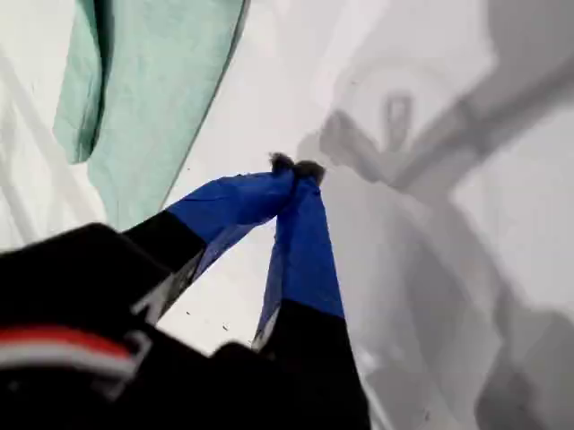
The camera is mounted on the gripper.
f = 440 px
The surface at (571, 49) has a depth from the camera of 12.1 cm.
